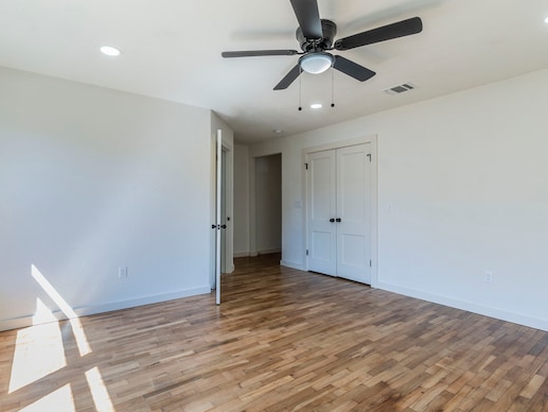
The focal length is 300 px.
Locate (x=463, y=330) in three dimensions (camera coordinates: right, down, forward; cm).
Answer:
(186, 123, 303)

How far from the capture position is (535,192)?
3.15 meters

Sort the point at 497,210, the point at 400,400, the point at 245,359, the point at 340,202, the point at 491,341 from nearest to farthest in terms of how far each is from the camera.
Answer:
the point at 400,400
the point at 245,359
the point at 491,341
the point at 497,210
the point at 340,202

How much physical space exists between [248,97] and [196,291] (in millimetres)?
2594

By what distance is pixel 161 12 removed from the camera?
206cm

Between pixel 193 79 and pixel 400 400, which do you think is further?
pixel 193 79

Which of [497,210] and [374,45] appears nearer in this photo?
[374,45]

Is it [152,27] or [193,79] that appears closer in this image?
[152,27]

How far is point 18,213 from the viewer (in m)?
2.87

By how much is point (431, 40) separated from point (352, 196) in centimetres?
260

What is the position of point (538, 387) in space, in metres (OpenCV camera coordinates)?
(1.82, 1.25, 2.13)

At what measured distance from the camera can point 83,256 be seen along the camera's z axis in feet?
10.5

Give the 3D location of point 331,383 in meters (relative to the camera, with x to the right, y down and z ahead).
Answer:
(0.39, 1.24, 2.09)

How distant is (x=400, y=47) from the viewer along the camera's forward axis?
2.57 meters

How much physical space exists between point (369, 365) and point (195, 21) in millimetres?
2860

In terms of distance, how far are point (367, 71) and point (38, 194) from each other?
3294mm

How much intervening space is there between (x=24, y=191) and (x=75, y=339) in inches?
60.2

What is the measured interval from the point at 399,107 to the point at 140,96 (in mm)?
3338

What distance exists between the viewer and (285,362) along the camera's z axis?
2.34 m

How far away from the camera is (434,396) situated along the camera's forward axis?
78.0 inches

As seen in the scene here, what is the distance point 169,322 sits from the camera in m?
3.08

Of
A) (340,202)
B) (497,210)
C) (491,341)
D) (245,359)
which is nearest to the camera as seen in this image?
(245,359)

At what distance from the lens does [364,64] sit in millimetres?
2875
